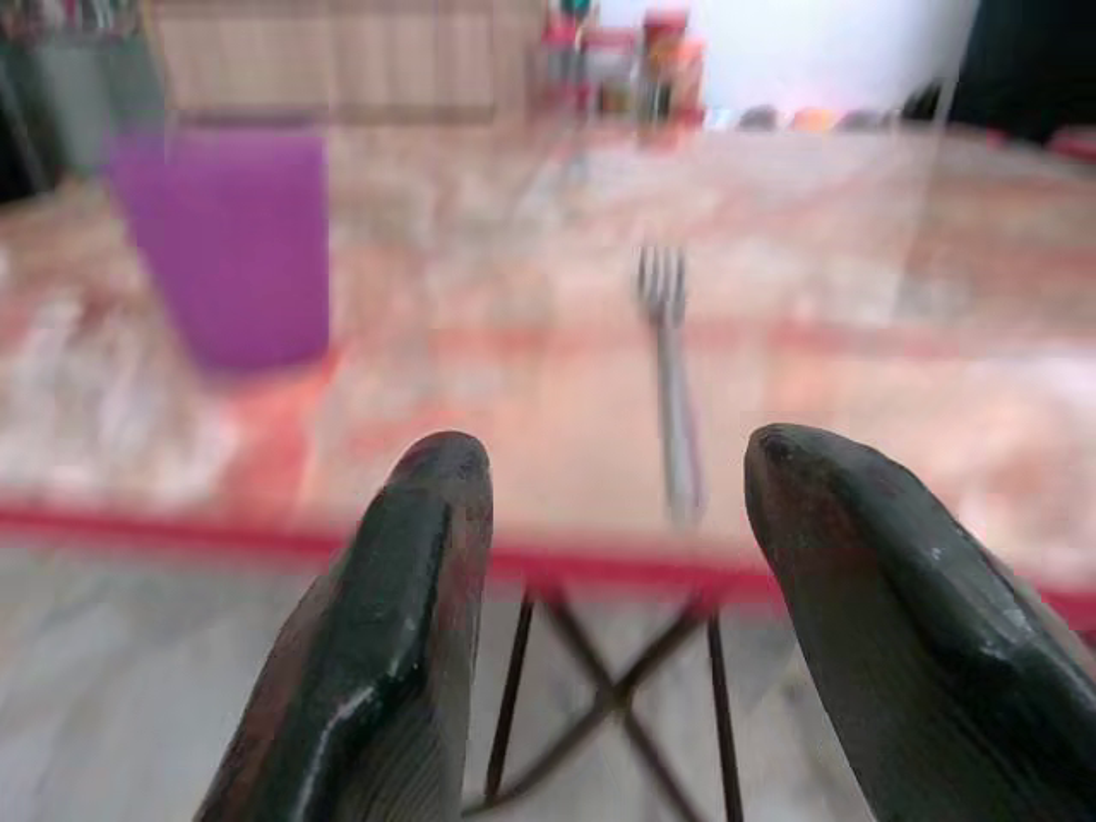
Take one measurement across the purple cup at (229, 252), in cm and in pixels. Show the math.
Physical span ≈ 6.2 cm
Edges: (141, 254), (327, 250)
Span in pixels = √((327 − 141)² + (254 − 250)²) = 186 px
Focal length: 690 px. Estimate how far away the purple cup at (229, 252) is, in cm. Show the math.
Depth = focal length × physical span ÷ span in pixels = 690 × 6.2 ÷ 186 = 23.0 cm
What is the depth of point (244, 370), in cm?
25.4
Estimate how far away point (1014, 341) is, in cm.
28.0
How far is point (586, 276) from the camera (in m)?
0.344
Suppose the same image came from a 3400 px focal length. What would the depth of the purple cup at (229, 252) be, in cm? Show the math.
Depth = focal length × physical span ÷ span in pixels = 3400 × 6.2 ÷ 186 = 113.3 cm
